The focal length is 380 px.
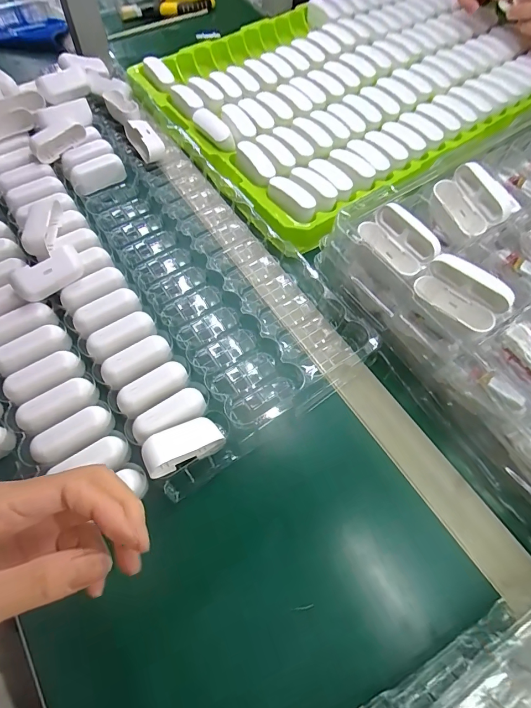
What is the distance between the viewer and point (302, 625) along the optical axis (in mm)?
283

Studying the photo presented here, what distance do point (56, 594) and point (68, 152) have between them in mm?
452

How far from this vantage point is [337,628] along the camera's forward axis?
0.281 metres

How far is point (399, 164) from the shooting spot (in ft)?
1.507

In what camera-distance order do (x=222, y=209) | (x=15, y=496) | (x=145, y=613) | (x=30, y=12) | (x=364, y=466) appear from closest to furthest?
(x=15, y=496), (x=145, y=613), (x=364, y=466), (x=222, y=209), (x=30, y=12)

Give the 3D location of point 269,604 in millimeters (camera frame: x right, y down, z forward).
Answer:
(2, 193, 292)

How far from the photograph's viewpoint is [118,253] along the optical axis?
38.7 centimetres

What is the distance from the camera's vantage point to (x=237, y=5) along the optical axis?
2.182 feet

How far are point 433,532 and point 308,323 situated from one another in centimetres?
20.9

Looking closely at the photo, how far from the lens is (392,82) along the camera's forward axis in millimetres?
526

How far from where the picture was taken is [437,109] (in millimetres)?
509

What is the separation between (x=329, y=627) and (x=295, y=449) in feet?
0.426

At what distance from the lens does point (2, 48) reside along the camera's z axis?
570mm

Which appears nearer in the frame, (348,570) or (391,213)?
(348,570)

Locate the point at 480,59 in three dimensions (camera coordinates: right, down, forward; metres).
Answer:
(0.317, -0.437, 0.577)

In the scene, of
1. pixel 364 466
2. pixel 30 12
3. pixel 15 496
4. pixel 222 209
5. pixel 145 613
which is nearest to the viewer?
pixel 15 496

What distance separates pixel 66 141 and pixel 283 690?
56.1cm

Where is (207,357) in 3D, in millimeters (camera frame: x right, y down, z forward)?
(-56, 3, 359)

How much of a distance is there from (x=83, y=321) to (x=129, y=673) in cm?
27.4

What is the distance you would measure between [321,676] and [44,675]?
18.9 centimetres

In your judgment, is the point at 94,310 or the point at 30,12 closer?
the point at 94,310

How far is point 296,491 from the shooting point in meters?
0.322

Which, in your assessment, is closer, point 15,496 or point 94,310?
point 15,496
